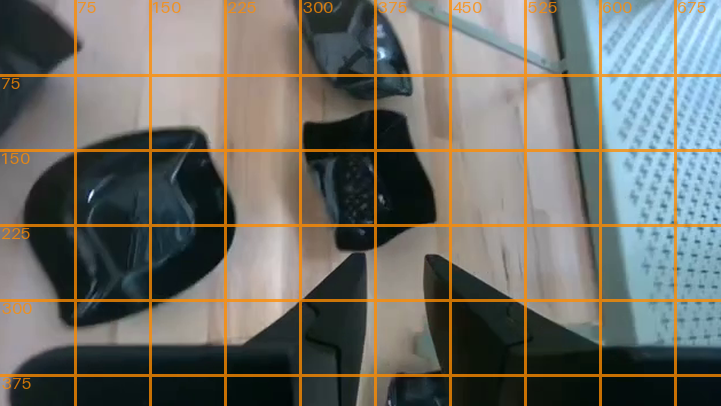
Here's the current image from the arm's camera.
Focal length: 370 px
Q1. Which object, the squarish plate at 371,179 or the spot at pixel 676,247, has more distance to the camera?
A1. the squarish plate at 371,179

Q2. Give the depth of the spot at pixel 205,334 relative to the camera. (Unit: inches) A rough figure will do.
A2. 8 inches

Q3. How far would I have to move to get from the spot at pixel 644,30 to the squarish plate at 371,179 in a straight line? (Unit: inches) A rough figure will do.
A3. 8 inches

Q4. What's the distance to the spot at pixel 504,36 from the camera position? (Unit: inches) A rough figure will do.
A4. 16 inches

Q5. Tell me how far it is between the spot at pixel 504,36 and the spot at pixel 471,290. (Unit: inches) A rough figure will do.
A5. 17 inches

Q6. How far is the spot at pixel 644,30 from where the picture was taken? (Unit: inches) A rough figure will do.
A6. 9 inches

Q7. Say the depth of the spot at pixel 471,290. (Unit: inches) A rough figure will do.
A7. 3 inches

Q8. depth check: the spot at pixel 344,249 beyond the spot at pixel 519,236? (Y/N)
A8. N

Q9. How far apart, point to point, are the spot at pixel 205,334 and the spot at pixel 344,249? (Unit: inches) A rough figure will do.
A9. 4 inches

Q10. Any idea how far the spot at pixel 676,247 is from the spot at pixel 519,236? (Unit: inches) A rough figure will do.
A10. 7 inches

